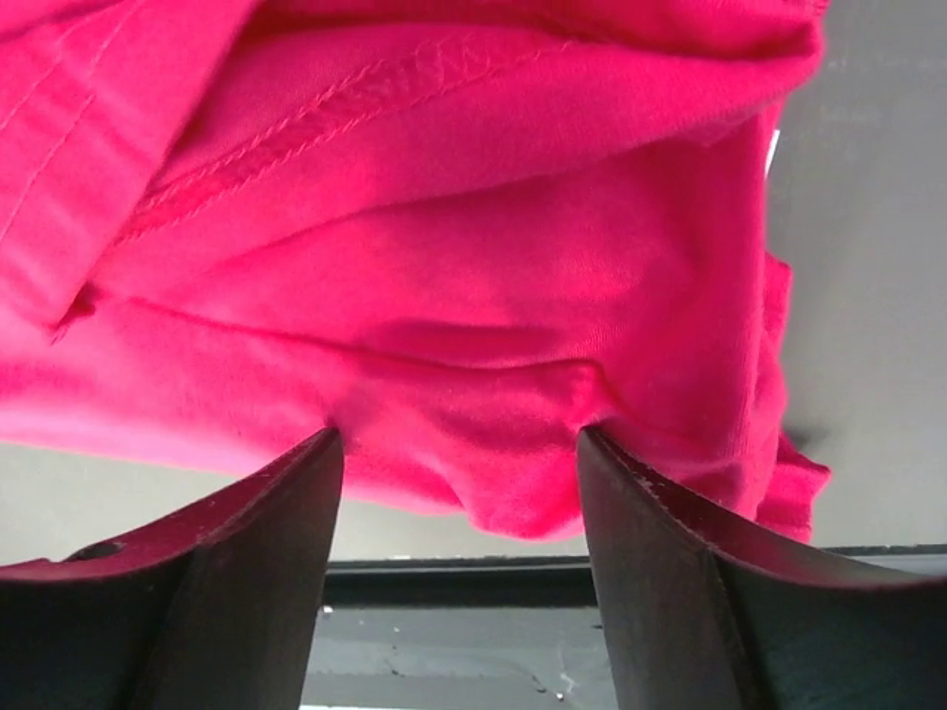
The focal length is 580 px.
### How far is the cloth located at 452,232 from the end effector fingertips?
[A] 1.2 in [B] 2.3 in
B

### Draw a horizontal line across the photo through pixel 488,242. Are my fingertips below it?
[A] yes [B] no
A

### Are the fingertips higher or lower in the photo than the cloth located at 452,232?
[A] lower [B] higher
A

